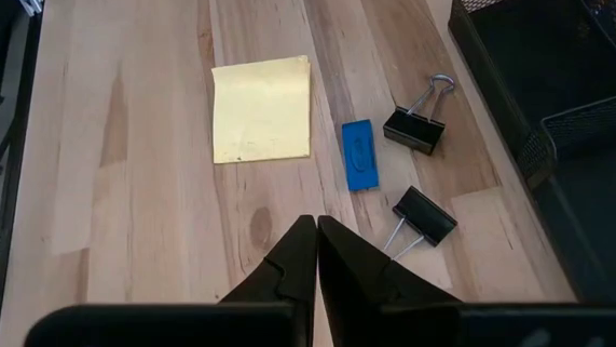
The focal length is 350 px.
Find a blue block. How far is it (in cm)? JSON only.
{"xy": [360, 154], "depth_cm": 22.9}
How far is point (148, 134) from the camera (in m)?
0.30
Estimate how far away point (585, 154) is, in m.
0.19
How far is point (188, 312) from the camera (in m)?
0.03
